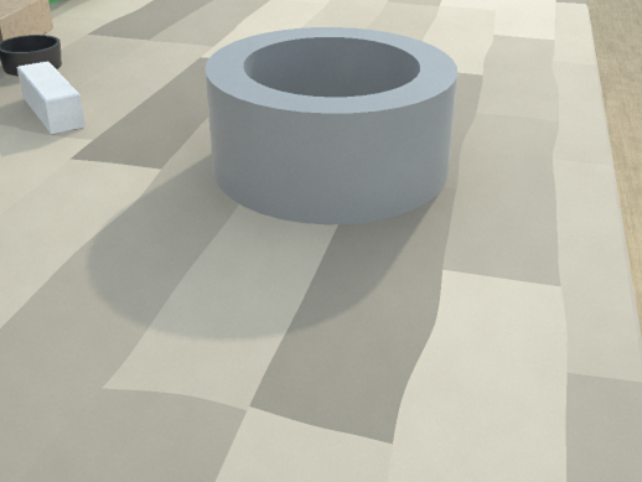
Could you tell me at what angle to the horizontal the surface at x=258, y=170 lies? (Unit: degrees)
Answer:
90
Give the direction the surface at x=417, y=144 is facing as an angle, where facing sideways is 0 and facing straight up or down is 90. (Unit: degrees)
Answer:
0
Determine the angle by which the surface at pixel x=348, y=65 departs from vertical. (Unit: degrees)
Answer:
0
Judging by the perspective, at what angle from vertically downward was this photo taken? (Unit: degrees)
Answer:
57
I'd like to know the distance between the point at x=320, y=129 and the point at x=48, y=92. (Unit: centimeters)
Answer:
16.3
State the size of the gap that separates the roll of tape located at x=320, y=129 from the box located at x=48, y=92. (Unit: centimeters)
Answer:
7.4
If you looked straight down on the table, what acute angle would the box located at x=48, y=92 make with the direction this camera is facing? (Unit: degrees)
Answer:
32
